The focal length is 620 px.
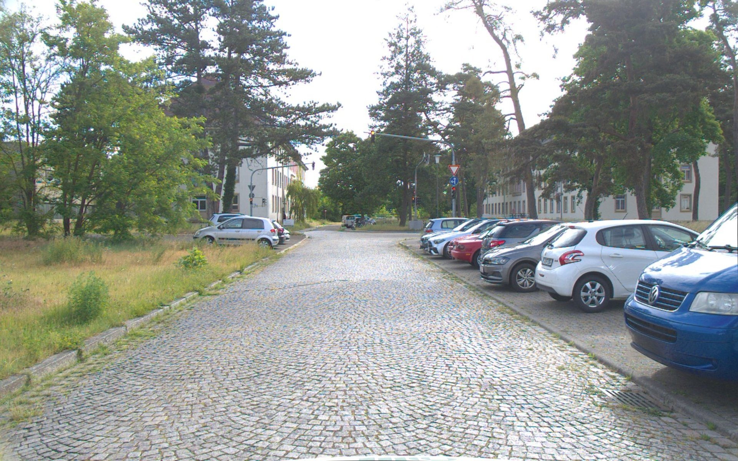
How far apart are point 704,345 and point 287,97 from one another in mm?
47294

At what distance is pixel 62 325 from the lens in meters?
7.96

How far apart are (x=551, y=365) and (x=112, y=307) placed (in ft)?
21.0

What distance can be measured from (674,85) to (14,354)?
2725 centimetres

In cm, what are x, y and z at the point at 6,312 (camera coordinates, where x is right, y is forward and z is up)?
(-494, 832, -110)

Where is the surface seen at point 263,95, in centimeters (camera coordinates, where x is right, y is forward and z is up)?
(-931, 5163, 1045)

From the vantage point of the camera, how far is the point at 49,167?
2494 cm

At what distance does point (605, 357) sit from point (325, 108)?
141 feet

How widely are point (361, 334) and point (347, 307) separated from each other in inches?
93.7

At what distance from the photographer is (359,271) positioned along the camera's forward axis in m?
17.6

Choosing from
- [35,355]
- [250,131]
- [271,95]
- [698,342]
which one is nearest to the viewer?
[698,342]

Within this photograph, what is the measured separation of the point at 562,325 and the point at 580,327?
0.27m

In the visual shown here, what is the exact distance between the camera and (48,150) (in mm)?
23402

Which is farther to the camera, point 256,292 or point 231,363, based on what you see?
point 256,292

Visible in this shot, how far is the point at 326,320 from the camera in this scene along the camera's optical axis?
29.9ft

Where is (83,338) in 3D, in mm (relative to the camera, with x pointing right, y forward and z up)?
(-3480, 7399, -1269)

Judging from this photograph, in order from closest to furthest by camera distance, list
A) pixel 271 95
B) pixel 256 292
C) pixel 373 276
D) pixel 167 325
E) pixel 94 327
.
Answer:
pixel 94 327, pixel 167 325, pixel 256 292, pixel 373 276, pixel 271 95

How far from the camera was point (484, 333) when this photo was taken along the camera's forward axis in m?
8.31

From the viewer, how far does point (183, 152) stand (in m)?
26.5

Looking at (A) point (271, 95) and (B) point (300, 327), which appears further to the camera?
(A) point (271, 95)

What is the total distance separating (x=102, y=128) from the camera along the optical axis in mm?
24131

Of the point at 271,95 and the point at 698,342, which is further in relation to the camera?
the point at 271,95

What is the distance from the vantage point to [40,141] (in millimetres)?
25914
